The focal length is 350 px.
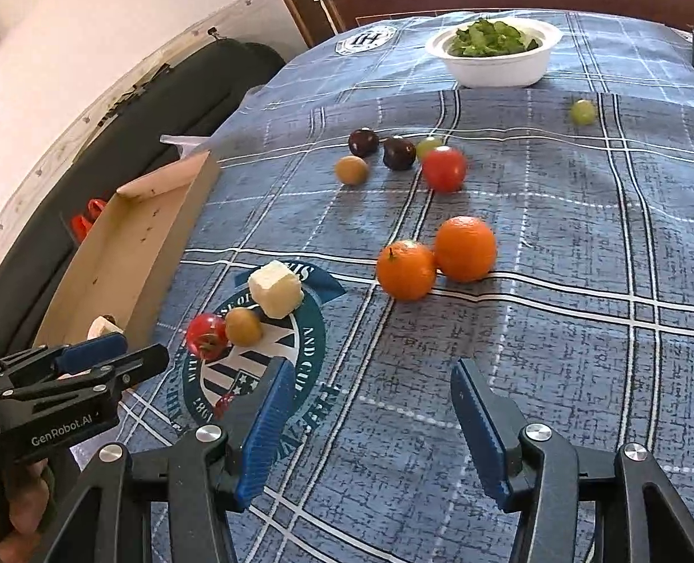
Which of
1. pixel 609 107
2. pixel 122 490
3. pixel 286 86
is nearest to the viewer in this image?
pixel 122 490

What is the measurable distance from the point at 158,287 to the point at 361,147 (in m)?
0.231

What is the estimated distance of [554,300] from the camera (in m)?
0.164

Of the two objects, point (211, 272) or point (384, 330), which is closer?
point (384, 330)

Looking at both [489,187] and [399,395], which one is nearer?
[399,395]

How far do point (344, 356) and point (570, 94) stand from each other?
296 millimetres

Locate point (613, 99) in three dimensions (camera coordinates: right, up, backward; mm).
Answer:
(236, 164, -216)

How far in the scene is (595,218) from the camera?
18.1 centimetres

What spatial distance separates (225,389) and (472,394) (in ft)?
0.583

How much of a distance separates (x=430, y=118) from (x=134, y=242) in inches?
15.28

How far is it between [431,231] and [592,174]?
0.418 feet

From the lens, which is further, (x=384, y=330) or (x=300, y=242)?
(x=300, y=242)

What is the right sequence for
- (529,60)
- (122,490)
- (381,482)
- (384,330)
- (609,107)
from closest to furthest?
1. (122,490)
2. (381,482)
3. (384,330)
4. (609,107)
5. (529,60)

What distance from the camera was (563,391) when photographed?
0.448 feet

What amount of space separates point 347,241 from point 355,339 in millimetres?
81

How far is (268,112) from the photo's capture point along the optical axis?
1.651ft

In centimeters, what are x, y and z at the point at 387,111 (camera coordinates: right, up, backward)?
(4.1, 17.9, -33.9)

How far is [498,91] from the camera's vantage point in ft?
0.917

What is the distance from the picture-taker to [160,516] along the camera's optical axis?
0.551 feet

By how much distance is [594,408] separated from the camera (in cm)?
12.5

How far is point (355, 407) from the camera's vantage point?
17.8 cm

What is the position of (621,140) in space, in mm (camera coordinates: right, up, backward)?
(220, 114, -204)

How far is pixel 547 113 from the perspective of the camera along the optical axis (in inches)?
9.89
